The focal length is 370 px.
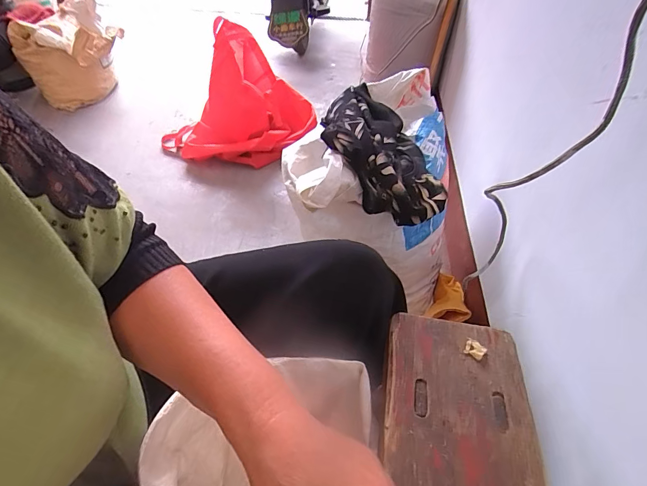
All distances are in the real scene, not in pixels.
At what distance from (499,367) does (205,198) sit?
1079mm

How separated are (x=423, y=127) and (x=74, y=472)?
2.393ft

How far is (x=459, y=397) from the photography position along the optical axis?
1.192ft

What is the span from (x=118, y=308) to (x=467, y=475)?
31.0 centimetres

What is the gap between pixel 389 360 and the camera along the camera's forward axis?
1.275ft

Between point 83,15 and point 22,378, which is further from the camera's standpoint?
point 83,15

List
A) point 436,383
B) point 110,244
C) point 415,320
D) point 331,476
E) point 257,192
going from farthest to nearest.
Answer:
point 257,192, point 415,320, point 436,383, point 110,244, point 331,476

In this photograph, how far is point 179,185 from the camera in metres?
1.316

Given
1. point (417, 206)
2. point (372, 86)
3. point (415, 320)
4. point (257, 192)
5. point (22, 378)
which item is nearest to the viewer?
point (22, 378)

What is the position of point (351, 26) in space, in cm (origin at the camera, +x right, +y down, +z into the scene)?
(17.5, -133.8, 230.3)

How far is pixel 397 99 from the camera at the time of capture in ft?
2.684

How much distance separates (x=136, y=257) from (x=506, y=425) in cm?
35.4

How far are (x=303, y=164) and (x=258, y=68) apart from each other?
2.610 ft

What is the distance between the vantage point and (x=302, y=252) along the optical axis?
41.9 cm

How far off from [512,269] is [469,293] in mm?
159

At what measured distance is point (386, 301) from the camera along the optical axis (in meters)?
0.450

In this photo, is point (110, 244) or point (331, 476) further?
point (110, 244)

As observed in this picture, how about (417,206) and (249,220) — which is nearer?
(417,206)

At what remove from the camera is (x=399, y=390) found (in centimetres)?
36.5

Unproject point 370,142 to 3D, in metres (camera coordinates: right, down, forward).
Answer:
(0.083, -0.177, 0.652)

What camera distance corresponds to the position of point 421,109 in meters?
0.786

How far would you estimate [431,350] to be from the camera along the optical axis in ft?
1.299

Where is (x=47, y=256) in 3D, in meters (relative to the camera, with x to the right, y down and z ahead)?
(-0.139, 0.007, 0.188)
